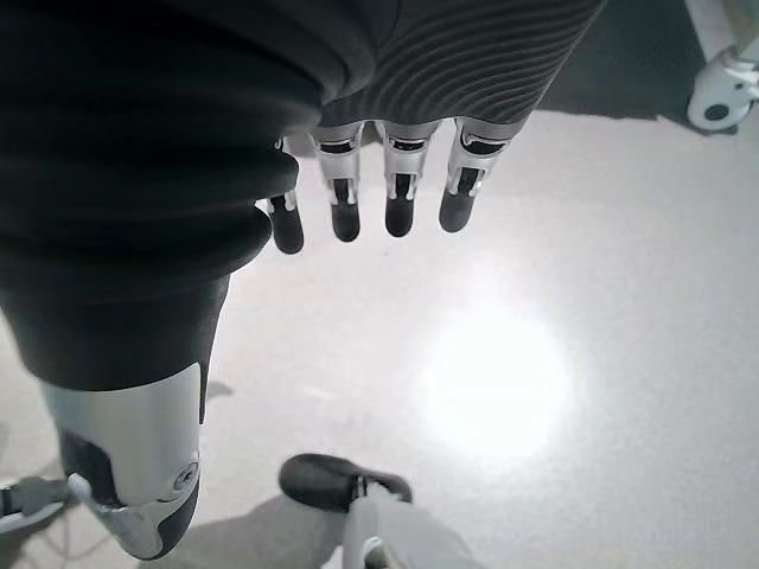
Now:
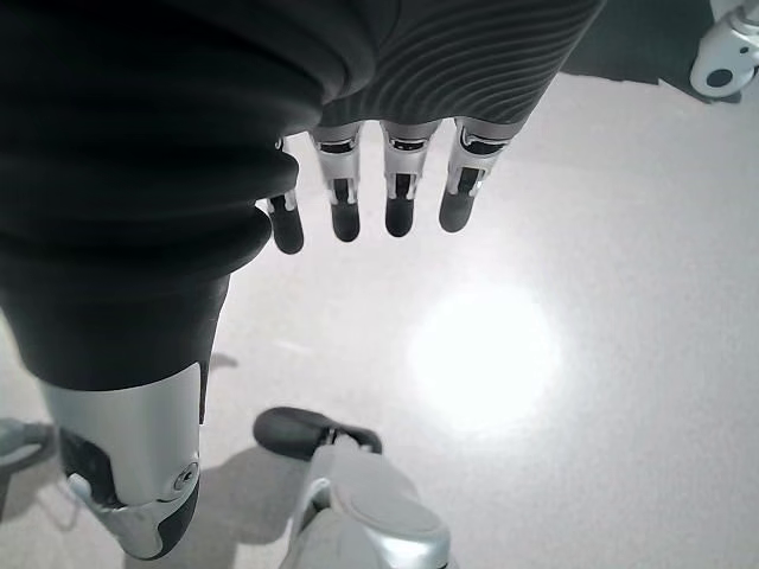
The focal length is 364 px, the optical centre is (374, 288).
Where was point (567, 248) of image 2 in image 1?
[583, 281]
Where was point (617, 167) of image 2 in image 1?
[625, 201]
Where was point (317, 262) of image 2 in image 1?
[336, 304]
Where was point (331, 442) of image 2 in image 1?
[364, 493]
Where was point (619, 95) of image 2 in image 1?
[620, 132]
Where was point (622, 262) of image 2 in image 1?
[638, 294]
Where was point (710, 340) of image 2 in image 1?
[734, 369]
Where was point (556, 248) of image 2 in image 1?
[572, 282]
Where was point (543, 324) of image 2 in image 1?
[566, 359]
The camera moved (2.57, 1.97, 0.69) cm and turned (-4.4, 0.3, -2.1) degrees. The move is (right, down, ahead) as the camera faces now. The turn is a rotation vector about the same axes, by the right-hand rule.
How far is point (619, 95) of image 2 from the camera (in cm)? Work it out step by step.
Match in image 1: (620, 132)
Lens distortion: small
Without the rotation = (620, 132) rotated by (4.4, -0.3, 2.1) degrees = (632, 108)
Shift in x = 632 − 619 = 13 px
Pixels from centre = 632 − 374 = 258 px
Depth = (focal length × move right − pixels from centre × move ahead) / shift = (364 × 2.57 − 258 × 0.69) / 13 = (935.48 − 178.02) / 13 = 757.46 / 13 = 58.3 cm
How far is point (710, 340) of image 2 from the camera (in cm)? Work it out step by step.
Match in image 1: (734, 369)
Lens distortion: small
Without the rotation = (734, 369) rotated by (4.4, -0.3, 2.1) degrees = (722, 353)
Shift in y = 353 − 340 = 13 px
Pixels from centre = 353 − 288 = 65 px
Depth = (focal length × move down − pixels from centre × move ahead) / shift = (364 × 1.97 − 65 × 0.69) / 13 = (717.08 − 44.85) / 13 = 672.23 / 13 = 51.7 cm
